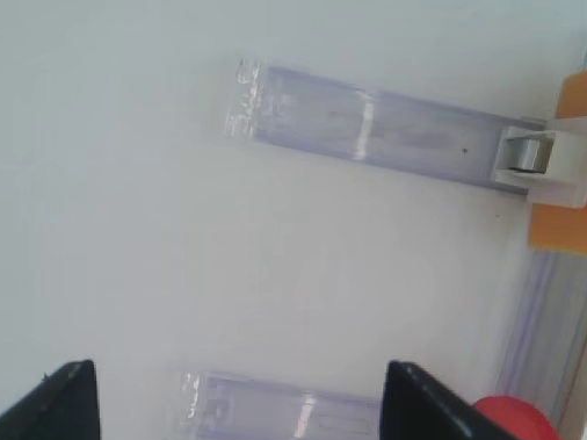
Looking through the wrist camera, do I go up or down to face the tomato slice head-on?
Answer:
down
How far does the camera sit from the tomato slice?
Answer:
9.4 inches
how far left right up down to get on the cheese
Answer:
right: 5.6 inches, up: 0.9 inches
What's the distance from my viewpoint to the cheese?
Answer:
9.2 inches
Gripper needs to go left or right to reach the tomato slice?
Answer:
right
